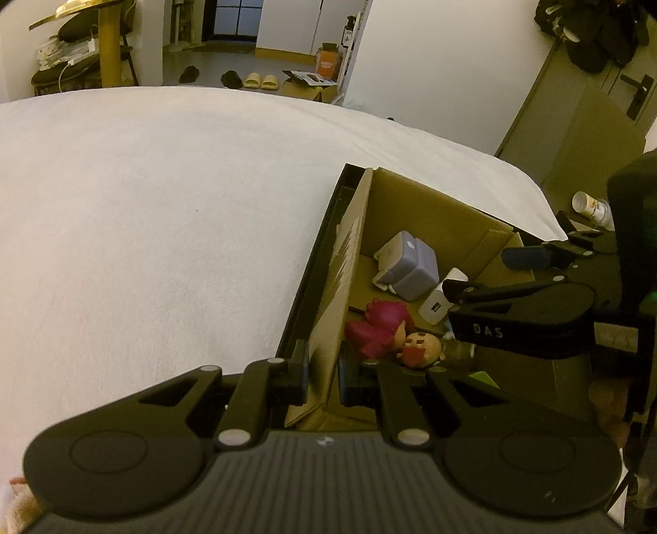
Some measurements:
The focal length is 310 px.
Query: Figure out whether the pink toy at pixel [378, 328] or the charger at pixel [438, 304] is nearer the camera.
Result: That would be the pink toy.
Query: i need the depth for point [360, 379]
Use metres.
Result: Looks like 0.096 metres.
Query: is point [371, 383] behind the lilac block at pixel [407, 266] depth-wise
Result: no
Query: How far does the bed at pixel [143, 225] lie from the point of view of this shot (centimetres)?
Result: Around 27.7 centimetres.
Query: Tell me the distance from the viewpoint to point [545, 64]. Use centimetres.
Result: 96.7 centimetres from the camera.
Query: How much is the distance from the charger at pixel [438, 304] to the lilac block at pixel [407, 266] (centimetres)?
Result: Straight line: 4.5 centimetres.
